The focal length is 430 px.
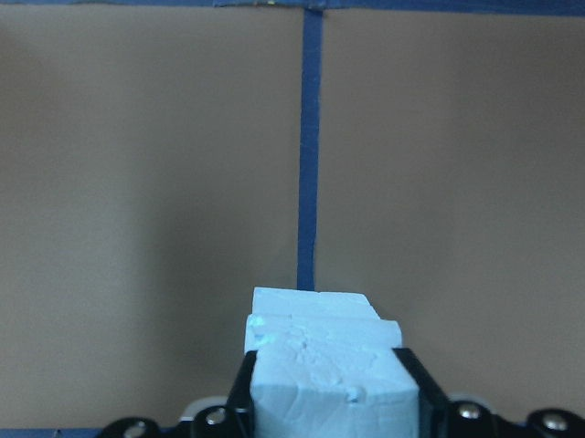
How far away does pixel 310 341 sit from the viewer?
14.9 cm

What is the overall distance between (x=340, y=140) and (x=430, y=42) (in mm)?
67

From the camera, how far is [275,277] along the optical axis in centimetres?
24.3

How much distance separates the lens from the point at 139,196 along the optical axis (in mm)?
234

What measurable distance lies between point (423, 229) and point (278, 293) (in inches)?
3.47

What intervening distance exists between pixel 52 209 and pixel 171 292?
8.0 centimetres

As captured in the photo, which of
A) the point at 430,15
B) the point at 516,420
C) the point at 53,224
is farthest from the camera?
the point at 516,420

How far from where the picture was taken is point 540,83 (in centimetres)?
22.3

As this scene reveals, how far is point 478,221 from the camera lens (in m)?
0.238

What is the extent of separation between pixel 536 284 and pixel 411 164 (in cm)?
10.3

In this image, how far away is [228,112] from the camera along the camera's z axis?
8.81 inches

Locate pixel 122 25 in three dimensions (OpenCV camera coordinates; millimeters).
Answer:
(-89, -98, 215)

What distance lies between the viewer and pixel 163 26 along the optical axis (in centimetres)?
21.5

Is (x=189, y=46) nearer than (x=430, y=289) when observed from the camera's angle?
Yes

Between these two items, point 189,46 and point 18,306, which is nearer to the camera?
point 189,46

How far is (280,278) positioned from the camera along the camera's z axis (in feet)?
0.798

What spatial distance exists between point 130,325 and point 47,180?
93 millimetres

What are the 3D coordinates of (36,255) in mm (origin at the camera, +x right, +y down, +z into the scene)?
(-149, 21, 241)

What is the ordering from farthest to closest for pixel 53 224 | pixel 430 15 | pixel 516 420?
pixel 516 420 → pixel 53 224 → pixel 430 15

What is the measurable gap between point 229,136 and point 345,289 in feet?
0.351

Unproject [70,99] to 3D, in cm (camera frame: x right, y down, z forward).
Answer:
(-12.1, -6.3, 22.4)

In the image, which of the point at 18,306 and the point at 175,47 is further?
the point at 18,306

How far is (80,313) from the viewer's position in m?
0.247
